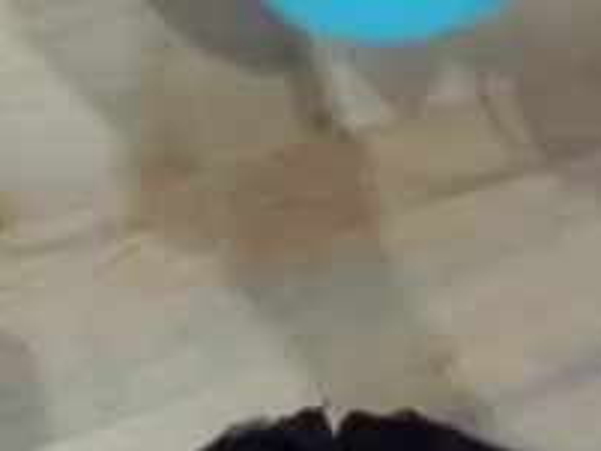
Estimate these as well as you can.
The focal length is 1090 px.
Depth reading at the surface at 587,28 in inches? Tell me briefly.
Its depth is about 24.0 inches.
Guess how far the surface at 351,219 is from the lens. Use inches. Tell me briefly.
20.5 inches.
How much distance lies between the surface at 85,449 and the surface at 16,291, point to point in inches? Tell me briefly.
approx 2.9 inches
